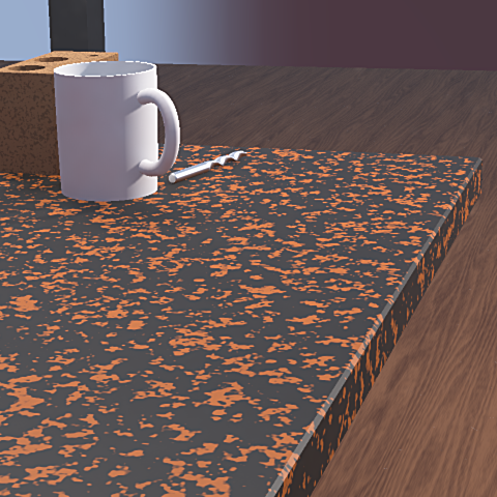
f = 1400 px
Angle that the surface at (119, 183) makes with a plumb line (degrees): 2
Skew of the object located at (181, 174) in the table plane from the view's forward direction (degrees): 32
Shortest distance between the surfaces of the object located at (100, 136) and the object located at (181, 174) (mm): 10
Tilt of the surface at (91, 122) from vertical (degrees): 1
